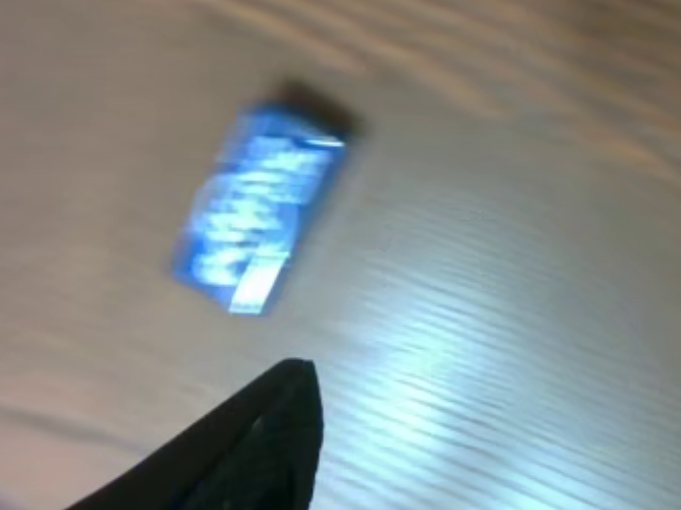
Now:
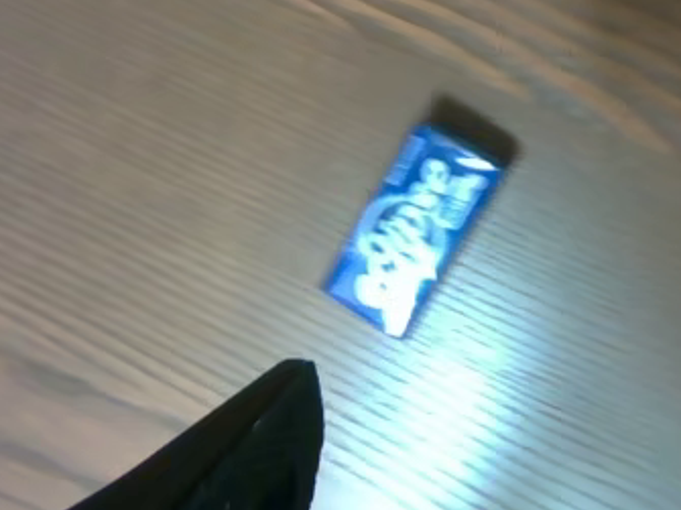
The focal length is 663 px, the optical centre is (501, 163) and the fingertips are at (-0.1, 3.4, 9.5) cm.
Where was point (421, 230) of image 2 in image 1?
[270, 207]
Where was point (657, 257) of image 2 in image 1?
[505, 223]
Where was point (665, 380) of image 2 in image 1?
[534, 347]
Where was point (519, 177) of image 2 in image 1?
[364, 151]
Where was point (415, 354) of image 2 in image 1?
[277, 332]
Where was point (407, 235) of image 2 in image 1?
[251, 212]
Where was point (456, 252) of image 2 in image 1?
[308, 229]
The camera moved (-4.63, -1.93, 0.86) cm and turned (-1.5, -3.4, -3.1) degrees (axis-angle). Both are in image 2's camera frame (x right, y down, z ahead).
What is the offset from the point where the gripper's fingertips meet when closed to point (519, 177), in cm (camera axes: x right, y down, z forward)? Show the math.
Match in image 1: (364, 151)
Lens distortion: small
With the camera's turn undone = (364, 151) rotated by (1.5, 3.4, 3.1) degrees = (406, 128)
Disparity in x = 406 − 519 = -113 px
Pixels from centre = 406 − 501 = -95 px
Depth = (focal length × move right − pixels from centre × move ahead) / disparity = (663 × (-4.63) − (-95) × 0.86) / (-113) = (-3069.69 − (-81.7)) / (-113) = -2987.99 / (-113) = 26.4 cm
Right of the camera = (x − centre x) × depth / focal length = (519 − 501) × 26.4 / 663 = 0.7 cm
Down from the camera = (y − centre y) × depth / focal length = (177 − 163) × 26.4 / 663 = 0.6 cm
From the fingertips = (right, down, depth) − fingertips = (0.7, 0.6, 26.4) − (-0.1, 3.4, 9.5) = (0.8, -2.8, 16.9) cm
Between the fingers? no
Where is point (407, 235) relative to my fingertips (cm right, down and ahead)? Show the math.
Match in image 1: (251, 212)
Lens distortion: small
With the camera's turn undone = (251, 212) rotated by (1.5, 3.4, 3.1) degrees = (294, 182)
Disparity in x = 294 − 407 = -113 px
Pixels from centre = 294 − 501 = -207 px
Depth = (focal length × move right − pixels from centre × move ahead) / disparity = (663 × (-4.63) − (-207) × 0.86) / (-113) = (-3069.69 − (-178.02)) / (-113) = -2891.67 / (-113) = 25.6 cm
Right of the camera = (x − centre x) × depth / focal length = (407 − 501) × 25.6 / 663 = -3.6 cm
Down from the camera = (y − centre y) × depth / focal length = (235 − 163) × 25.6 / 663 = 2.8 cm
From the fingertips = (right, down, depth) − fingertips = (-3.6, 2.8, 25.6) − (-0.1, 3.4, 9.5) = (-3.5, -0.6, 16.1) cm
Between the fingers? no
